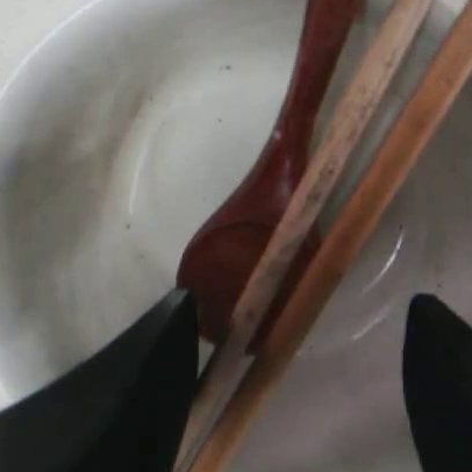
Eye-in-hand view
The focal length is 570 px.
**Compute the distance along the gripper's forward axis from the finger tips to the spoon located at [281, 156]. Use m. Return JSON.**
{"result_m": 0.020}

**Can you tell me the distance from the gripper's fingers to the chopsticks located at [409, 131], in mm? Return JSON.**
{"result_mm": 52}

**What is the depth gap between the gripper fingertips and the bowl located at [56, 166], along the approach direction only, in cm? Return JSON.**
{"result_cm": 2.8}

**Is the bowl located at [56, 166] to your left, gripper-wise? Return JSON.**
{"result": true}

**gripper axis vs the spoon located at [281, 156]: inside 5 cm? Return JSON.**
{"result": true}

